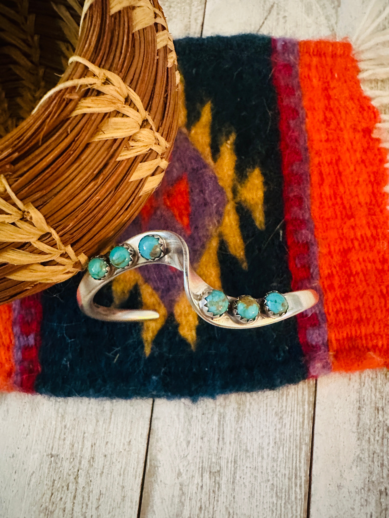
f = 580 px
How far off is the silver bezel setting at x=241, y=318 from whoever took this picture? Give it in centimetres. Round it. Approximately 15cm.
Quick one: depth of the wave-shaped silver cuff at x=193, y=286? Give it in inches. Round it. Roughly 6in from the viewpoint.
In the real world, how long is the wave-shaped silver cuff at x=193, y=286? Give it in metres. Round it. Best guess, 0.06m.
